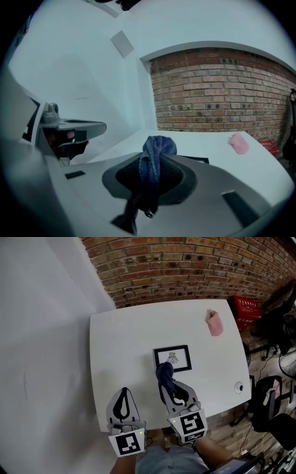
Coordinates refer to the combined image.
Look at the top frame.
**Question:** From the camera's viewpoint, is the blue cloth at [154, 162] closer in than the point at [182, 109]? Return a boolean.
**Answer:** True

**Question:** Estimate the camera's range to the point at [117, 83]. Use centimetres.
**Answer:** 51.5

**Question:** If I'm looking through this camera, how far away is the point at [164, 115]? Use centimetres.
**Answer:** 70.0

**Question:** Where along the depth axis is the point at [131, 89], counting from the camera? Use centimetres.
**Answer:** 56.0

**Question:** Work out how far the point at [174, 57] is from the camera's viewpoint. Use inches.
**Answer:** 20.4

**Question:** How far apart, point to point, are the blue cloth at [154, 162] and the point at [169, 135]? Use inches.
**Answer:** 14.2

